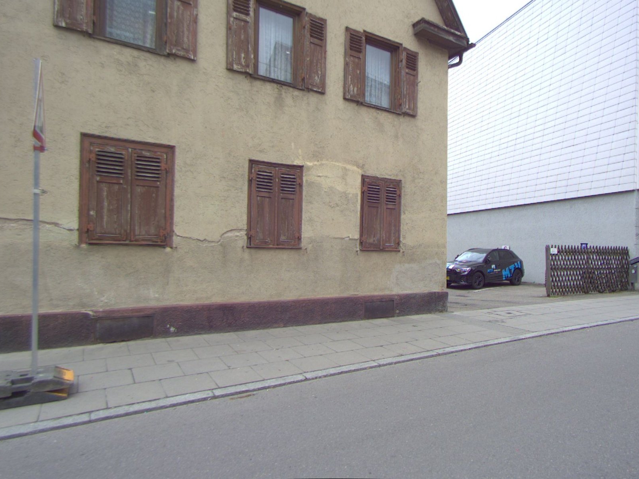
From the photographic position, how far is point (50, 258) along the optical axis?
534cm

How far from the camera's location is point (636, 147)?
13.4 m

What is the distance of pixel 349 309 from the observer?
7.40 metres

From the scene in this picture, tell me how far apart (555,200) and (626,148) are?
3.40 meters

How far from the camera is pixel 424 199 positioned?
8432 mm

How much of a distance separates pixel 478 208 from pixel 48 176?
2036 centimetres

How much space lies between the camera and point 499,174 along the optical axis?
1986cm

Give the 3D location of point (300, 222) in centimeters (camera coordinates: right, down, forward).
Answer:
(-34, -30, 702)

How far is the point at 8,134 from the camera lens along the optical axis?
5.14 metres

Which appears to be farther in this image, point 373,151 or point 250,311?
point 373,151

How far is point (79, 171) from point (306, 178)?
11.1 ft

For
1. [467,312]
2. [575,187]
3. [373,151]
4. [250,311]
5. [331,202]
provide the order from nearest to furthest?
[250,311]
[331,202]
[373,151]
[467,312]
[575,187]

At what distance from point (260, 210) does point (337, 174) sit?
5.32 ft

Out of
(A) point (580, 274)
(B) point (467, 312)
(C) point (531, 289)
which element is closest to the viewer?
(B) point (467, 312)

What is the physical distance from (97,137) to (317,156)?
338 centimetres

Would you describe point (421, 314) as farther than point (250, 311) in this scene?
Yes

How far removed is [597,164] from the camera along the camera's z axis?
14686 millimetres

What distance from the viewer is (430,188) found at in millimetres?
8477

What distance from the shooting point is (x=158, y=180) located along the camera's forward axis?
5928 mm

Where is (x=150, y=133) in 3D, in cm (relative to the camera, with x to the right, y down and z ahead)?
(-248, -149, 591)

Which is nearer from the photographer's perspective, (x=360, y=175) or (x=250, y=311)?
(x=250, y=311)

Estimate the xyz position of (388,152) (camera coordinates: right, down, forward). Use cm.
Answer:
(142, -171, 798)

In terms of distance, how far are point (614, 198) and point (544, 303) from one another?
7495 millimetres
